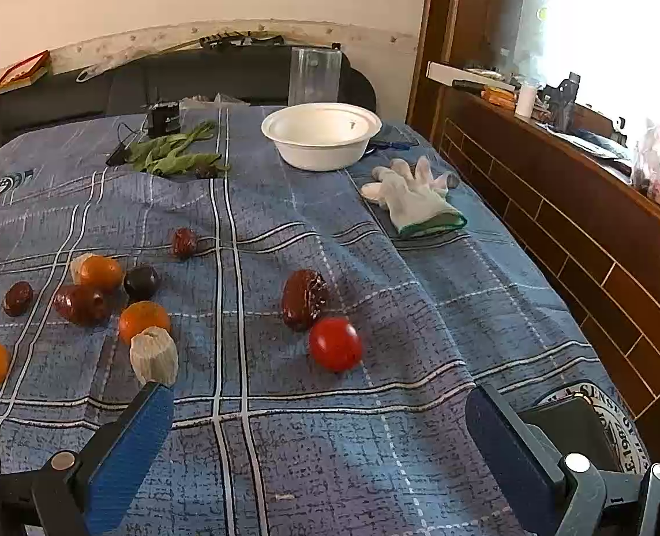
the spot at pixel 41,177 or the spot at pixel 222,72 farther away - the spot at pixel 222,72
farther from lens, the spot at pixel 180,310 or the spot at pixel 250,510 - the spot at pixel 180,310
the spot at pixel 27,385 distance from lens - 149 mm
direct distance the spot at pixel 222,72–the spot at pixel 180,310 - 1261 mm
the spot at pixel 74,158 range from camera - 432 mm
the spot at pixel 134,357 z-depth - 156 mm
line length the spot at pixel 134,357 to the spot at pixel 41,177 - 419 mm
